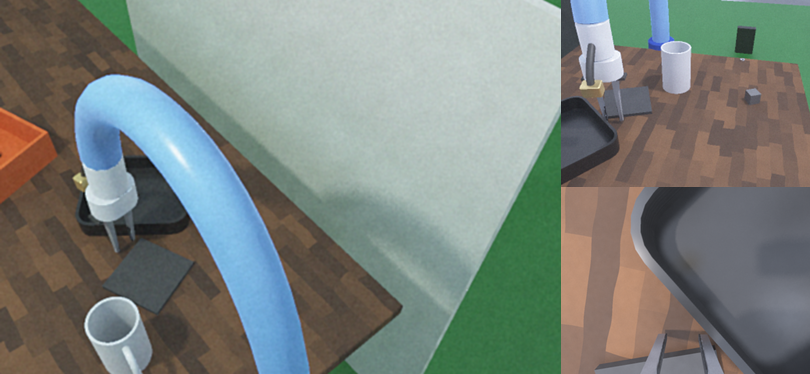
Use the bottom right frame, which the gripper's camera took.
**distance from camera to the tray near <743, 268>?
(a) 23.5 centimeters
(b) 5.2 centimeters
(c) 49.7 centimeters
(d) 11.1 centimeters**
d

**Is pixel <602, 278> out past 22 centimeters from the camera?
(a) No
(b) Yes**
a

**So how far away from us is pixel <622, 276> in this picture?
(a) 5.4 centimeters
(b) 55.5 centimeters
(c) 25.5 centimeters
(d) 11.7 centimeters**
d

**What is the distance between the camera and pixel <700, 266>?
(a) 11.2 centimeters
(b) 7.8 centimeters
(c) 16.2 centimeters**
a

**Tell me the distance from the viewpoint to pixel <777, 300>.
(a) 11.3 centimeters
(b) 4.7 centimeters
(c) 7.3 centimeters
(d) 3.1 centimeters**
a

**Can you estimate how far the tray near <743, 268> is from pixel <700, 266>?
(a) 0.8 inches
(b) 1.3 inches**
b

